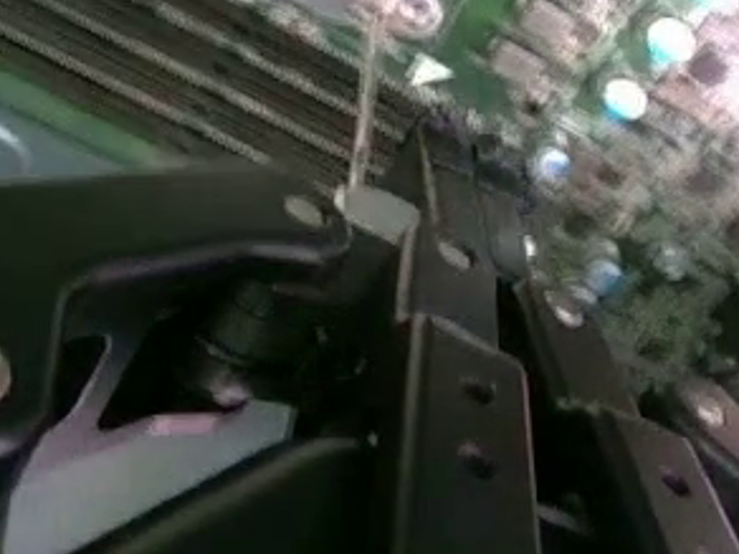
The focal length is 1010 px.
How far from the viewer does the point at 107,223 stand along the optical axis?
9.4 centimetres

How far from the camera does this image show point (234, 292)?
105 millimetres

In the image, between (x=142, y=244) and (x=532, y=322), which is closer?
(x=142, y=244)

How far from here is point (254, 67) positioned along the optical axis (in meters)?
0.208

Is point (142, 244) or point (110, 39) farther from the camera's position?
point (110, 39)

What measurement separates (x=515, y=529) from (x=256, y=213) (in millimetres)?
46

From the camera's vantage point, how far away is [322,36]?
205 millimetres

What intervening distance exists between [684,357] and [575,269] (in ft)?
0.133

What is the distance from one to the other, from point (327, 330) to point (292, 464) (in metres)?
0.030

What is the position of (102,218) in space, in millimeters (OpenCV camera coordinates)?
(-25, -5, 94)

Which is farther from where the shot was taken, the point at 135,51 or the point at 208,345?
the point at 135,51

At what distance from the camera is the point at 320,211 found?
115 mm

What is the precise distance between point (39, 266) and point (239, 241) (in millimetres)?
23

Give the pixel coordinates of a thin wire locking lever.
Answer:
[365, 77]

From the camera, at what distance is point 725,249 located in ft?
0.759

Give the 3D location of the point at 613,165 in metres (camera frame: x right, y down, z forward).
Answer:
(0.054, -0.024, 0.220)

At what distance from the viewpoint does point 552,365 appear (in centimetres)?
11.1

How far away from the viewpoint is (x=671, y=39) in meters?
0.195
